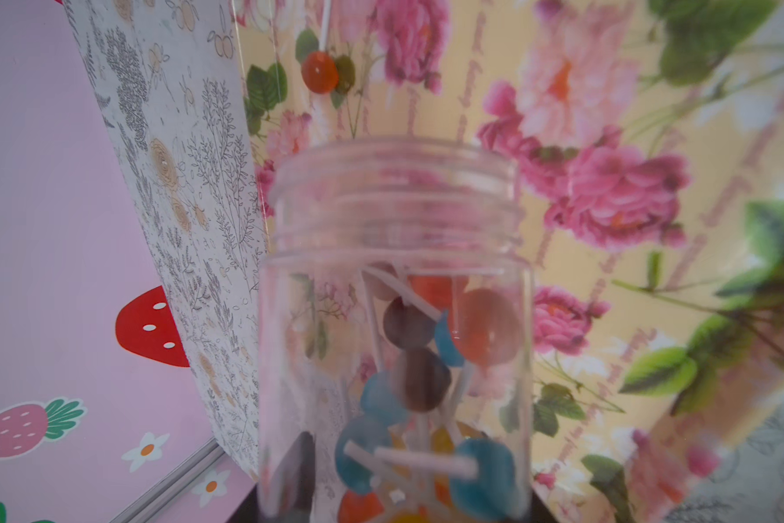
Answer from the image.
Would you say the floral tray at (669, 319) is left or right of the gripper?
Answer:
right
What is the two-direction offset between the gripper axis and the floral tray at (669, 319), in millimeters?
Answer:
87 millimeters right, 34 millimeters up
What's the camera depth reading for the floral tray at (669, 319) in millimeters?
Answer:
about 93 millimeters
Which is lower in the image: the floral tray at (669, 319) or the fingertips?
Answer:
the fingertips
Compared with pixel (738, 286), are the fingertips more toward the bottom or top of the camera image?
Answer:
bottom
